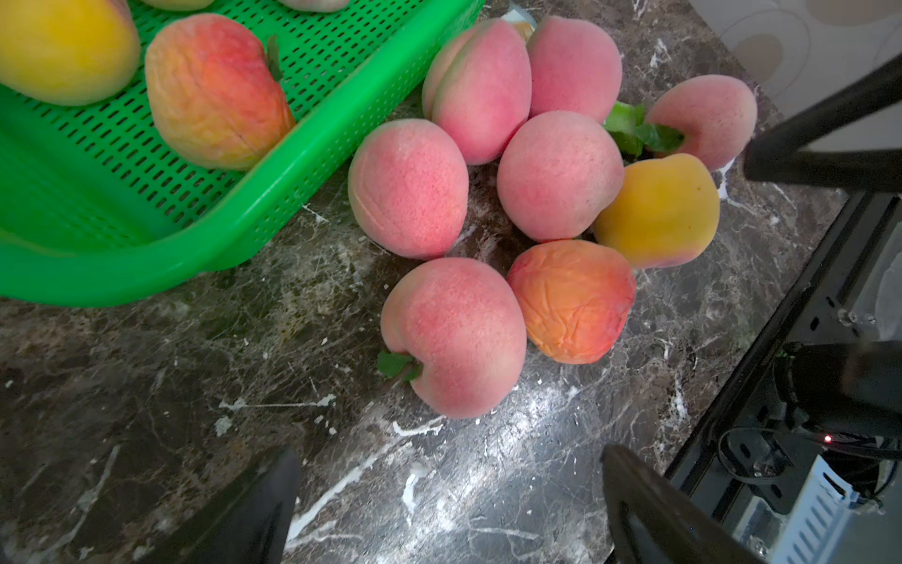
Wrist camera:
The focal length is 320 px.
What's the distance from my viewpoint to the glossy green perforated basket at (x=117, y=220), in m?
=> 0.180 m
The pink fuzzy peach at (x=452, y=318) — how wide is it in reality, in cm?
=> 5.9 cm
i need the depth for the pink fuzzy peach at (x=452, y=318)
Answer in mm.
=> 148 mm
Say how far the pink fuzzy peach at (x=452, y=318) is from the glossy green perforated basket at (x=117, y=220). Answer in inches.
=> 7.9 in
